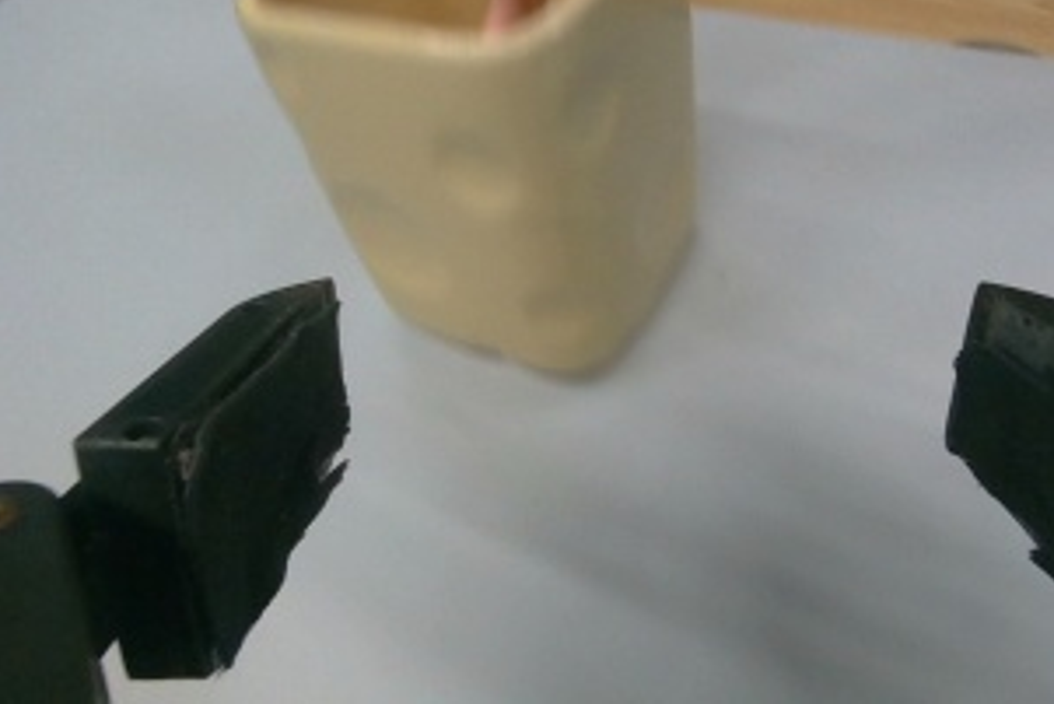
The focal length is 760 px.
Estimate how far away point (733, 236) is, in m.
0.245
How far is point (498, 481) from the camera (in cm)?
20.2
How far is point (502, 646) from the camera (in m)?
0.175
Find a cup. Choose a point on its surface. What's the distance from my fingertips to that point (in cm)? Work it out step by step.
Where the fingertips would meet: at (629, 341), depth ≈ 11.2 cm
Cup: at (505, 162), depth ≈ 15.3 cm
Ahead = object depth - fingertip depth = 15.3 - 11.2 = 4.1 cm
Right of the fingertips ≈ -2.1 cm
Down from the fingertips ≈ -3.3 cm
Total distance = √(ahead² + right² + down²) = √(4.1² + (-2.1)² + (-3.3)²) = 5.7 cm
